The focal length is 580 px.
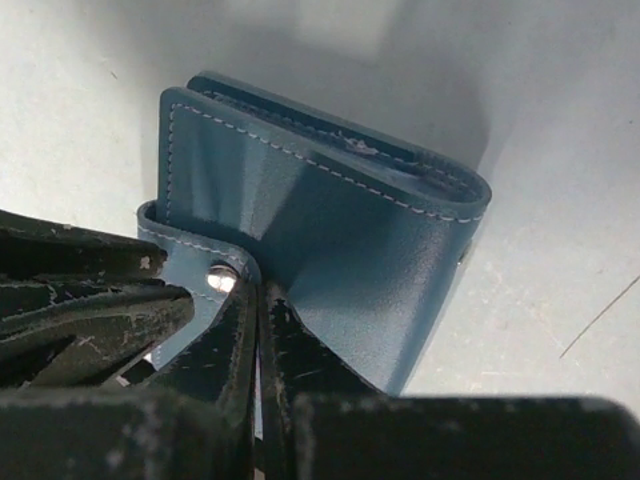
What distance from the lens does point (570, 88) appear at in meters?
0.110

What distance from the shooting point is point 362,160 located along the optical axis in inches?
5.09

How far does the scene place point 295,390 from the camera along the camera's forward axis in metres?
0.081

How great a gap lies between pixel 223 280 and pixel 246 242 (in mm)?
13

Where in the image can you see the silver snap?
(223, 279)

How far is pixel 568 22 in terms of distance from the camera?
4.08 inches

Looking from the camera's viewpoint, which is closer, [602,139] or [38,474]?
[38,474]

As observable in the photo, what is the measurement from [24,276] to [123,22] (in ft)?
0.224

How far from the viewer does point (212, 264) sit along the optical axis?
149 millimetres

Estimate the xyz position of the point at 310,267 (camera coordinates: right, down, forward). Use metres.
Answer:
(-0.003, 0.006, 0.138)

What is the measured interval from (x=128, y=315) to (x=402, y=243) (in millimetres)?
60

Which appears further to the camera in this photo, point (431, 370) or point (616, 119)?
point (431, 370)

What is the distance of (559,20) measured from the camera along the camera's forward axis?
0.104 metres

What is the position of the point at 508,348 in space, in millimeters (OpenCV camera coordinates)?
(45, 26, 146)

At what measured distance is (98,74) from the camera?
0.495 feet

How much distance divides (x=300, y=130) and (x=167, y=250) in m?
0.051

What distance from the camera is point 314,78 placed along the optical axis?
127 mm

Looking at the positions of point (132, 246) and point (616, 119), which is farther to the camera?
point (132, 246)
